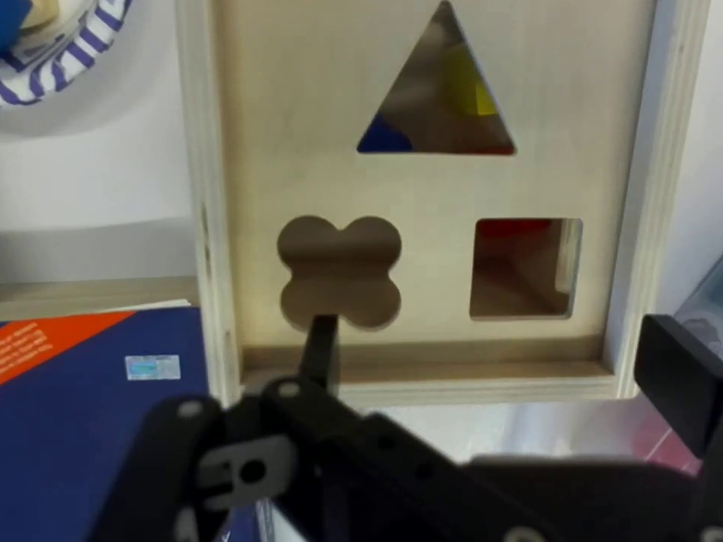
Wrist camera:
Kindly provide the distance between the spot at pixel (181, 277) and the top panel at pixel (423, 191). (in centimeters)
19 centimeters.

